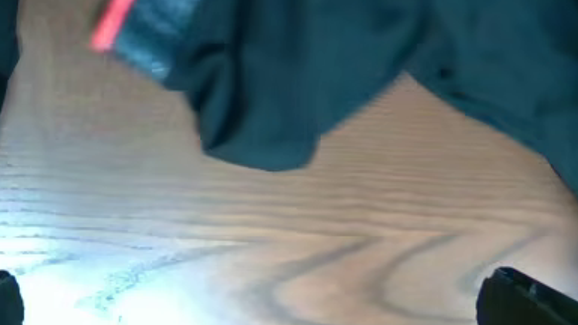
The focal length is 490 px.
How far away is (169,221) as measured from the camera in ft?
1.059

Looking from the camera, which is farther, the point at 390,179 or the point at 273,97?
the point at 390,179

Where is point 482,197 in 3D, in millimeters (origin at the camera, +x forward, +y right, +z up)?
(442, 167, -30)

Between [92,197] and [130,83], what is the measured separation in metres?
0.075

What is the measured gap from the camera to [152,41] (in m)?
0.302

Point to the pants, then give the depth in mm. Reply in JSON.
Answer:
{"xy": [371, 17], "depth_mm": 366}

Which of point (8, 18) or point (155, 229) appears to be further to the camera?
point (155, 229)

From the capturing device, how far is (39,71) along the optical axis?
27.6 centimetres

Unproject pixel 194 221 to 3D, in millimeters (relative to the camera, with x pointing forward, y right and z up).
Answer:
(331, -64, -40)

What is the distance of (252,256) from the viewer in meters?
0.353

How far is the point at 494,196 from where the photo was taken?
0.448 m

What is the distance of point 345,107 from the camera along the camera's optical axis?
1.210ft

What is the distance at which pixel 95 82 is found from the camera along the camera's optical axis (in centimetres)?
29.1

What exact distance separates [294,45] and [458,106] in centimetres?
16.2

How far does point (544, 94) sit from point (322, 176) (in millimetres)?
237

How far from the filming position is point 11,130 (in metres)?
0.274

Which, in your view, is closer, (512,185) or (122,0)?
(122,0)

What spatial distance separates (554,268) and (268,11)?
372 mm
